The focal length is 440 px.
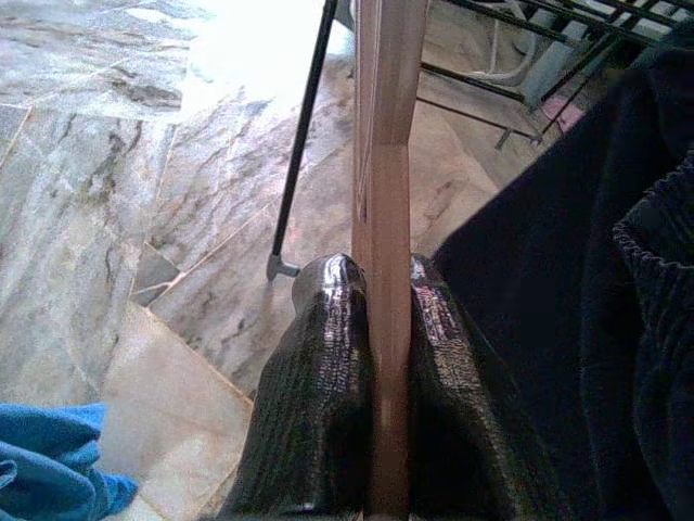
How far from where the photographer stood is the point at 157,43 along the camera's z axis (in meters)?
1.14

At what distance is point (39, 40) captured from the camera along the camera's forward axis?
106.4cm

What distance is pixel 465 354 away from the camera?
0.204 feet

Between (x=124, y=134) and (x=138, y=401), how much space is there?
594mm

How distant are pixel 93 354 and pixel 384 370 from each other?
0.82 m

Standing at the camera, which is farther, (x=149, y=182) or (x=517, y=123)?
(x=517, y=123)

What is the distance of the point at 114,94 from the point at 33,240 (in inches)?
16.12

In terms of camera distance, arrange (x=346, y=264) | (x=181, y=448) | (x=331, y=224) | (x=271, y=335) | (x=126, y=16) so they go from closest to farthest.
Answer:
(x=346, y=264)
(x=181, y=448)
(x=271, y=335)
(x=331, y=224)
(x=126, y=16)

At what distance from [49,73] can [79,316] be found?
632 mm

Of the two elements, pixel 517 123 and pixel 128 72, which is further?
pixel 517 123

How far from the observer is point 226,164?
3.251 ft

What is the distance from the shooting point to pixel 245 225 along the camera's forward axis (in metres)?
0.92

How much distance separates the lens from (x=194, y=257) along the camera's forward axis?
34.02 inches

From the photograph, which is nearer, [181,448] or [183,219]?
[181,448]

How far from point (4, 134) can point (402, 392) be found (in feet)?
3.79

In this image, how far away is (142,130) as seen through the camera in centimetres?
99.2

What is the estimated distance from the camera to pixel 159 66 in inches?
43.35

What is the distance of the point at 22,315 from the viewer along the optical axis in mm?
747

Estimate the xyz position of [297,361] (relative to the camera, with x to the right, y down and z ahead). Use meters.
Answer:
(-0.007, 0.015, 0.062)

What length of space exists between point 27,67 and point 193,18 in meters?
0.43

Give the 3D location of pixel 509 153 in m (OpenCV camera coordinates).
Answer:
(0.440, -0.276, 1.195)

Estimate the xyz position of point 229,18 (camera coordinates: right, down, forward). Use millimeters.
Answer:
(-339, -672, 1244)

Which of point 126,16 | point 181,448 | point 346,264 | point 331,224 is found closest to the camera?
point 346,264
